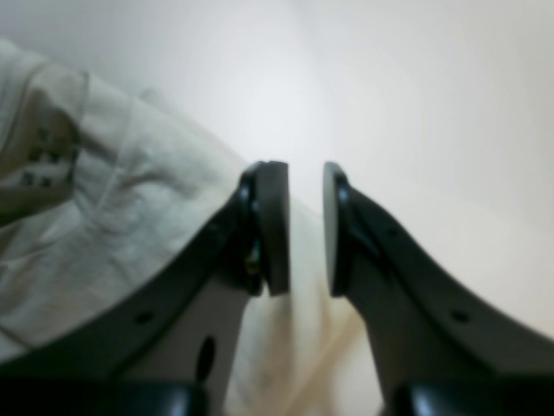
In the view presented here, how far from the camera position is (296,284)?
0.677 feet

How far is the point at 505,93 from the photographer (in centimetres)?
23.8

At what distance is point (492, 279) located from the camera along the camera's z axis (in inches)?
8.29

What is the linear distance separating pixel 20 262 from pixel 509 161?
32.7cm

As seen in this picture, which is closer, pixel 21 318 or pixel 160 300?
pixel 160 300

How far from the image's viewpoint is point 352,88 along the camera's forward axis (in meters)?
0.237

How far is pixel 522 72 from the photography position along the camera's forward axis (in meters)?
0.242

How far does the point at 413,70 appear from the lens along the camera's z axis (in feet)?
0.789

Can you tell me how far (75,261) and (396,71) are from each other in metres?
0.252

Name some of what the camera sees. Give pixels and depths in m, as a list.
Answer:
- t-shirt [78,190]: 0.193 m
- counter [482,116]: 0.234 m

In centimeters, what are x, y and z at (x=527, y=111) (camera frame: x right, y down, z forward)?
(20.1, -7.8, 23.6)

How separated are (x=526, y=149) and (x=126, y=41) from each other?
1.027 feet

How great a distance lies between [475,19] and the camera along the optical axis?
0.823 feet

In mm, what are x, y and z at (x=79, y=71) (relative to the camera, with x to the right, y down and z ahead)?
(-138, -96, 234)

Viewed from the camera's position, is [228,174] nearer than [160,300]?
No

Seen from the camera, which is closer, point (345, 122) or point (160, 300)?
point (160, 300)

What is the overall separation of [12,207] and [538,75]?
1.257 feet

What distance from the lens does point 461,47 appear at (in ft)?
0.805
